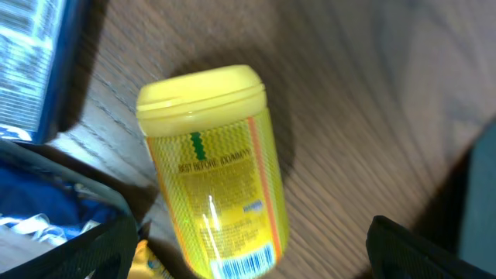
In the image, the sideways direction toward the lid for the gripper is left.
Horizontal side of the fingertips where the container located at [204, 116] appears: left
